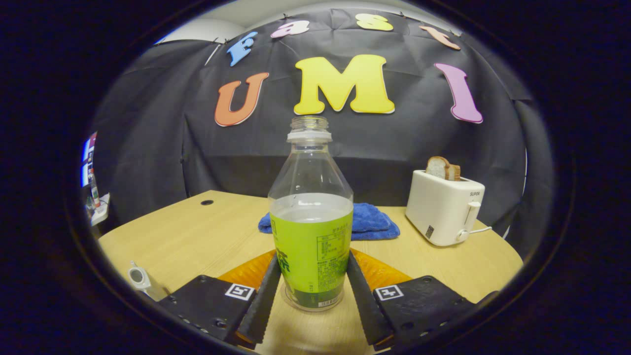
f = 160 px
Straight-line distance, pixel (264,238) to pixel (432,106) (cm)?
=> 65.6
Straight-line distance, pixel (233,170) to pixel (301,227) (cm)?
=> 66.0
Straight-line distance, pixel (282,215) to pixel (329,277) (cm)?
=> 6.3
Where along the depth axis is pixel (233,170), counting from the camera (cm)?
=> 62.9
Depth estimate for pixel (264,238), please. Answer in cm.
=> 32.0
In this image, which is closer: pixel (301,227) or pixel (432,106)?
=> pixel (301,227)
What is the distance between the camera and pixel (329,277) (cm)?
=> 9.3
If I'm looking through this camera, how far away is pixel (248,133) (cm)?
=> 57.7
